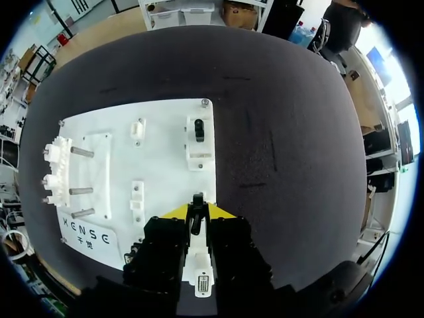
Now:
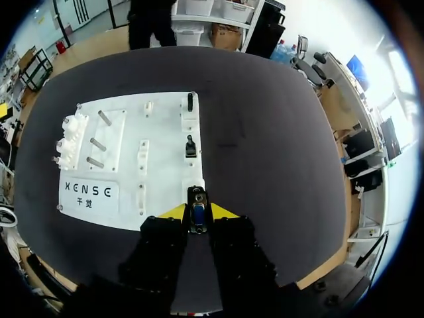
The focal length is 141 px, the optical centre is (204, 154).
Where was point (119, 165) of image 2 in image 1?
[112, 212]
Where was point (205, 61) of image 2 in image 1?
[221, 47]
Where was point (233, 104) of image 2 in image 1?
[263, 116]
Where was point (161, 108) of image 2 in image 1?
[158, 127]
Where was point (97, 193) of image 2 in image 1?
[94, 237]
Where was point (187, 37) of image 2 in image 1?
[196, 16]
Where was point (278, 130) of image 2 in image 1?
[316, 153]
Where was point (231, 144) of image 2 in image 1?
[258, 182]
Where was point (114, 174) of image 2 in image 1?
[108, 221]
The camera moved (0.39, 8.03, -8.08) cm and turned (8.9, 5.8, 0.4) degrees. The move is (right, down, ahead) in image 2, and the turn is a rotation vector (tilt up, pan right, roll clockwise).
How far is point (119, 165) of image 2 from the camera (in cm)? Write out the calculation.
Match in image 1: (112, 212)
Lens distortion: too large to triangulate
Estimated depth ≈ 20.1 cm
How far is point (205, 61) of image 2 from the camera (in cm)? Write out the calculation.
Match in image 1: (221, 47)
Lens distortion: too large to triangulate
Estimated depth ≈ 31.6 cm
